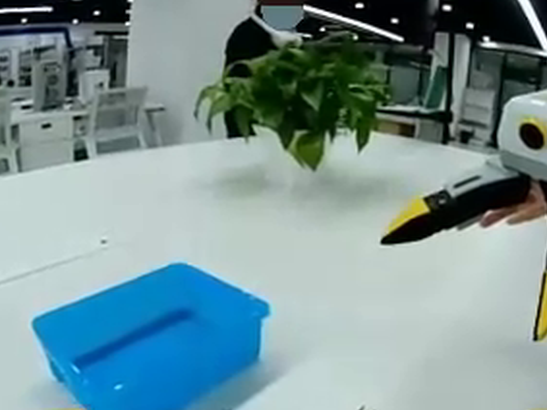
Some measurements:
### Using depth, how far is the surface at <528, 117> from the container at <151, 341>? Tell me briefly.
My estimate is 0.365 m.

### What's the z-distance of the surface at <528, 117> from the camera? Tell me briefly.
It's about 0.252 m away.

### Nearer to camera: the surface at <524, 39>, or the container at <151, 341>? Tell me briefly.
That would be the container at <151, 341>.

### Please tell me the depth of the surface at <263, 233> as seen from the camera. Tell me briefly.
Its depth is about 0.622 m.

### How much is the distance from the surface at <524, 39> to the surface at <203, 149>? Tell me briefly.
Looks like 5.599 m.

